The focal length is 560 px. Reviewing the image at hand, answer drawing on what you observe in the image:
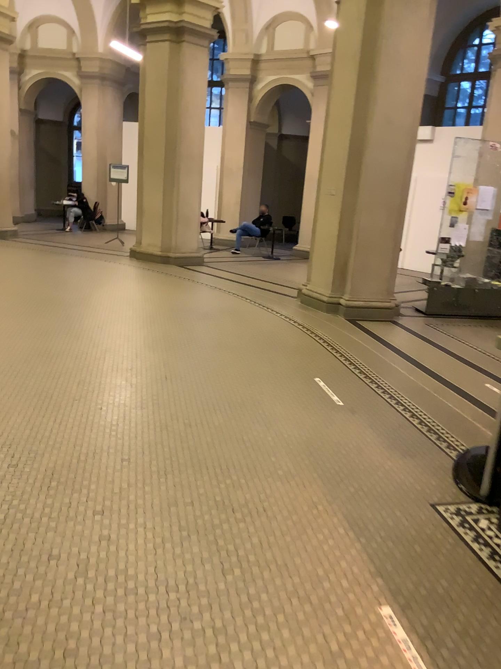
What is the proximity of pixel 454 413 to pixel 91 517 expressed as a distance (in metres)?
2.86

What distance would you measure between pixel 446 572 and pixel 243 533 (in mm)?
906

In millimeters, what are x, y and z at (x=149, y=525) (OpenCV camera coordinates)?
(-464, 911, 2562)

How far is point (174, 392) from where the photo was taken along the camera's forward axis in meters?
4.18

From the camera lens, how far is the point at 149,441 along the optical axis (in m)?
3.36

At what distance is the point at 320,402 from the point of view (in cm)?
423

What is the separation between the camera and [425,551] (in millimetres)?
2547

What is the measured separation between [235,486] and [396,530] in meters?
0.85

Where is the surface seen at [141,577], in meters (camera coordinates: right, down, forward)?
(-0.43, 1.00, 2.22)

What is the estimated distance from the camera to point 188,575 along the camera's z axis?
7.43 ft

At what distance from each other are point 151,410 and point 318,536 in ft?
5.32

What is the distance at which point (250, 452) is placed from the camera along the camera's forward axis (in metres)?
3.35

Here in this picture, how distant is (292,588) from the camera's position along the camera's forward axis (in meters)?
2.24

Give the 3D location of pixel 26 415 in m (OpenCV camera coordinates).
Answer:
(-1.44, 0.57, 3.58)

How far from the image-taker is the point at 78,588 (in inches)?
84.2

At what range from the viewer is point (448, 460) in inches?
139

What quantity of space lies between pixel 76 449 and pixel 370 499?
1.67 m
